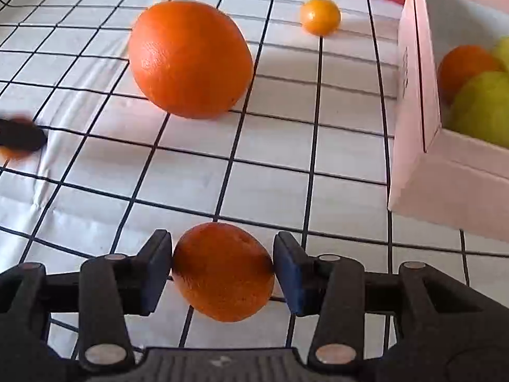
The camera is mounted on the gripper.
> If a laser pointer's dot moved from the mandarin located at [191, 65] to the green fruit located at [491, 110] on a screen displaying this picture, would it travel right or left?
right
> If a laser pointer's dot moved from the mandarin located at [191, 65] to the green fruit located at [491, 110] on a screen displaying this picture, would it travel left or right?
right
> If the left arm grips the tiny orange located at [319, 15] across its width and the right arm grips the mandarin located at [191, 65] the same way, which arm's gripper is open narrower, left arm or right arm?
left arm
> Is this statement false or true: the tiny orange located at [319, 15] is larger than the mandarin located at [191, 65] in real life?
false
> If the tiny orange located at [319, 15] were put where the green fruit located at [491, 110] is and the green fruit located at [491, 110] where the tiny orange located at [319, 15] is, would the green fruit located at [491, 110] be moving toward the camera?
no
